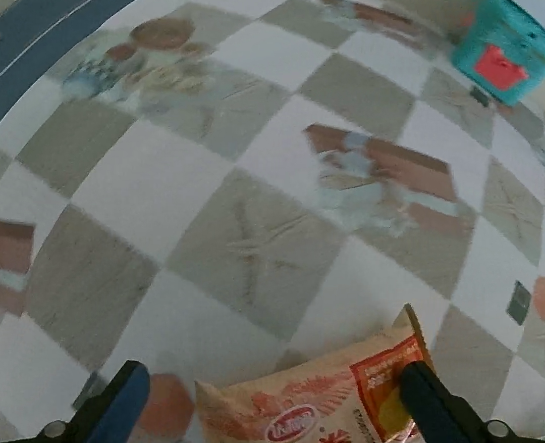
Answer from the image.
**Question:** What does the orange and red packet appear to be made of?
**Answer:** It appears to be made of thin, shiny plastic film.

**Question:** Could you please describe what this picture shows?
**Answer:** The picture shows an orange and red snack packet between the dark gripper fingers above a grey-and-white checked surface with faded printed designs, with part of a teal object in the upper right corner.

**Question:** Identify the one closer to the camera: pixel column 211, row 198 or pixel column 256, row 408.
**Answer:** Pixel column 256, row 408.

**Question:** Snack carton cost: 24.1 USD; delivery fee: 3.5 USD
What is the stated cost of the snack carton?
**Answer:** 24.1 USD

**Question:** At what distance from the camera does the point seen at column 304, row 435 appear? Round it.
**Answer:** 9 cm.

**Question:** Tell me the distance between the camera and pixel column 506, row 90. Round it.
**Answer:** 20 cm.

